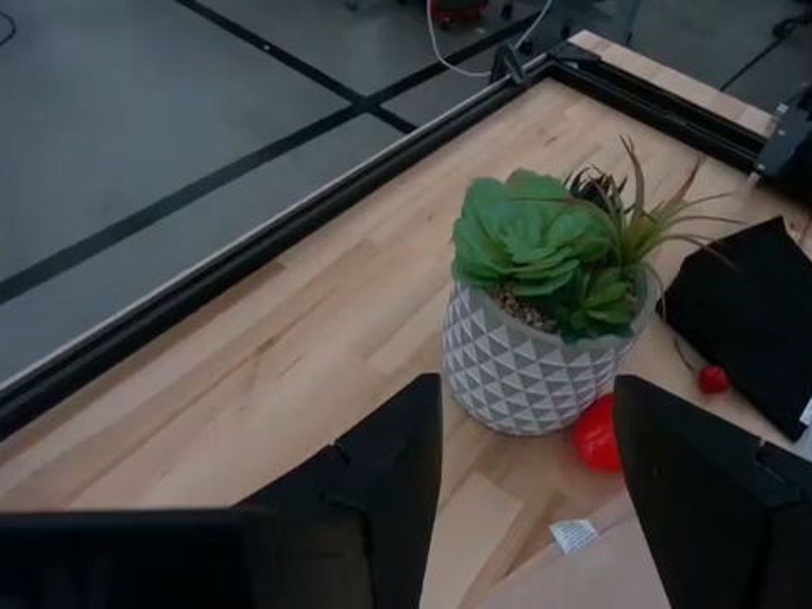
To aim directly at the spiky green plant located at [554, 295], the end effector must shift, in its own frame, down.
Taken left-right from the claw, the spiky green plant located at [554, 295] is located 0.033 meters right.
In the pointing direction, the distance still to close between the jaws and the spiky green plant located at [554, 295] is 0.216 meters.
